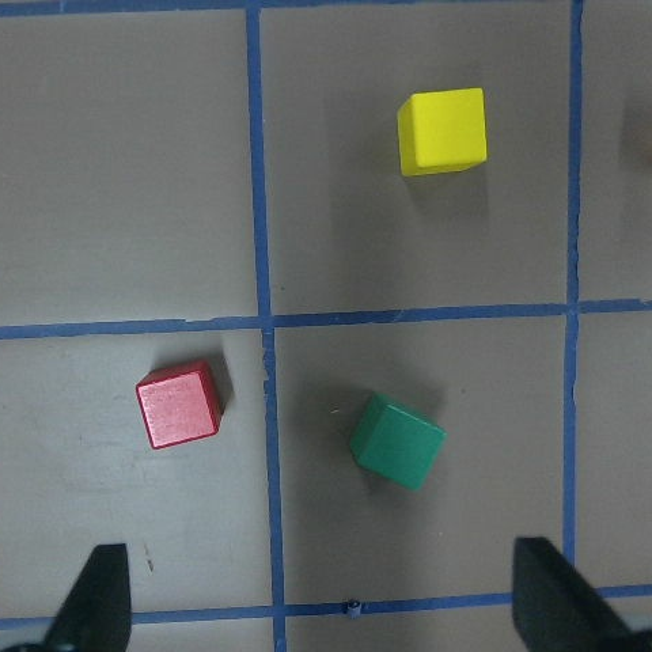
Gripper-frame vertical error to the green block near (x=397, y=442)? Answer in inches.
It's 2.2 inches down in the gripper's frame.

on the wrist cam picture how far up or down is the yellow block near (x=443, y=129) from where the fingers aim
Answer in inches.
Around 6.3 inches up, I think.

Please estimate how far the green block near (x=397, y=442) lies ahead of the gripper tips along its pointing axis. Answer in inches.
Around 11.1 inches forward.

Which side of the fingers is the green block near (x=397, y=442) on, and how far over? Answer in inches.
Something like 3.1 inches to the right.

